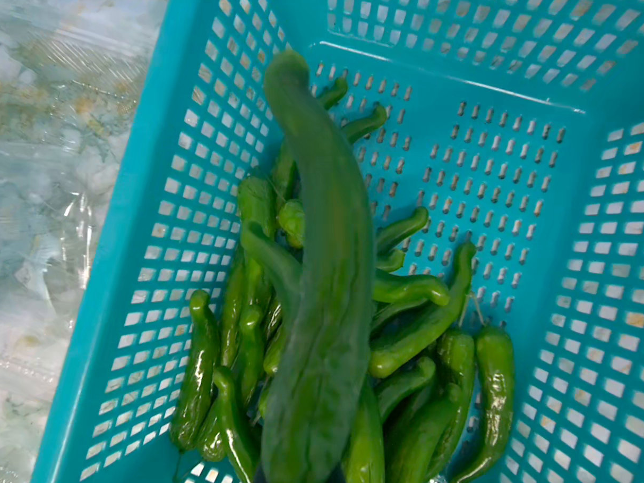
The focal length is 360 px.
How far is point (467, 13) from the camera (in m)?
0.192
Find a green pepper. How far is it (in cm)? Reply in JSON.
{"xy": [493, 345], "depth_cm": 20.7}
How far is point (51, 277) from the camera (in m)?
0.265
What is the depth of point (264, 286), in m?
0.211
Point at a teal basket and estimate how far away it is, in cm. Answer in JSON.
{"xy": [564, 64], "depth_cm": 20.2}
